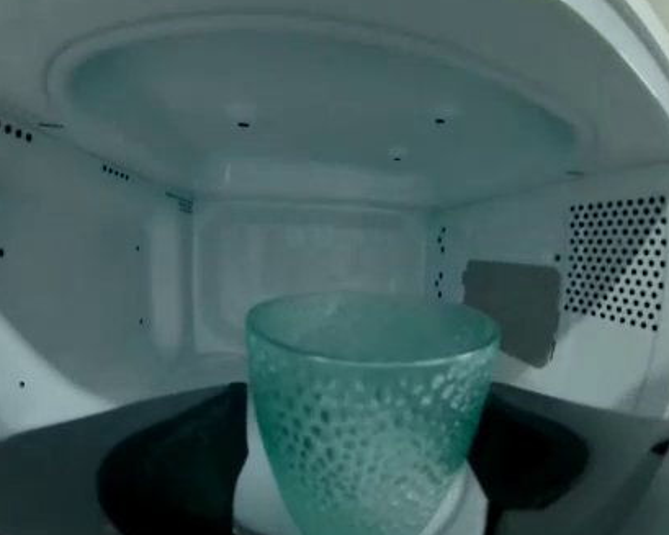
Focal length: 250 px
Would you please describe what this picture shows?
A translucent green cup with a speckled pattern is held between dark gripper fingers inside a white microwave.

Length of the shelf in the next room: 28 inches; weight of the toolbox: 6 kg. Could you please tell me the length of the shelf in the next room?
It is 28 inches.

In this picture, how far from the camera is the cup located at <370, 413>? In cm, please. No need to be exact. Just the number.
5

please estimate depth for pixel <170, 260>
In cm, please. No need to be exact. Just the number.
23

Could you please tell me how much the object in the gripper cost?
Sorry, I can't tell from the photo.

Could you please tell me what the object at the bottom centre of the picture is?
It is a translucent green cup with a speckled pattern.

